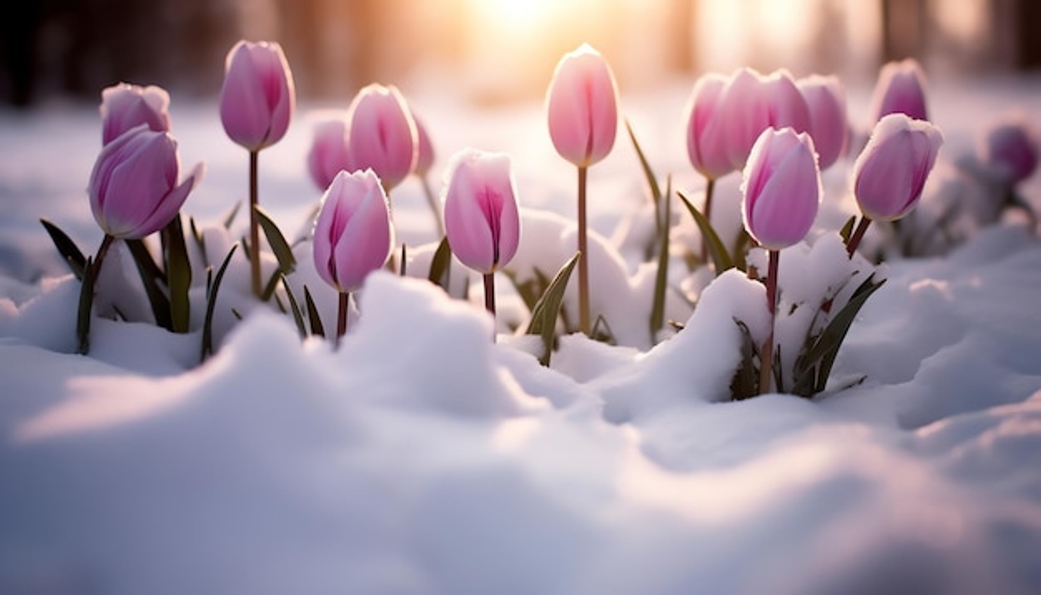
### Give me the width of the closed tulip bloom @ (353,230), please. Use inches. Format: JSON
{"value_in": 1.4}

### Need the bigger of the pink tulip @ (481,210) and the green stem @ (584,258). Format: JSON
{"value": "green stem"}

### How about the tulip emerging from snow @ (582,135), does it exceed 2 inches across? Format: JSON
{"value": false}

### Looking at the pink tulip @ (481,210), how wide is it (inches)? Format: JSON
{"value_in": 1.3}

### Need to know how long the closed tulip bloom @ (353,230) is before moving on. Use inches. Format: JSON
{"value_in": 2.1}

### How far is the tulip emerging from snow @ (582,135) located from the closed tulip bloom @ (353,230) (inches)? Format: JSON
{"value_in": 5.8}

### Next: the closed tulip bloom @ (353,230) or the green stem @ (584,258), which is closer to the camera? Format: JSON
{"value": "closed tulip bloom"}

